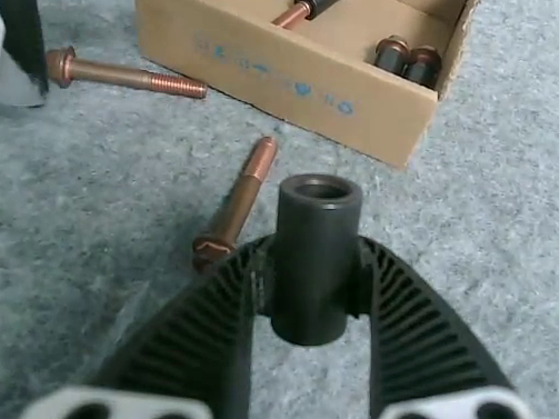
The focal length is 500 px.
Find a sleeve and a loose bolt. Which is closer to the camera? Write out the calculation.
Sleeve: at (318, 220), depth ≈ 11.2 cm
Loose bolt: at (233, 202), depth ≈ 21.2 cm
Compare the depths: 11.2 < 21.2
Closer: sleeve
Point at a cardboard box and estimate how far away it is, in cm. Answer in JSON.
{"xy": [305, 92], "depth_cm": 24.0}
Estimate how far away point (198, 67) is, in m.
0.25
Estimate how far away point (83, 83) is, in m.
0.25
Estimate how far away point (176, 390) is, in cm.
7.6
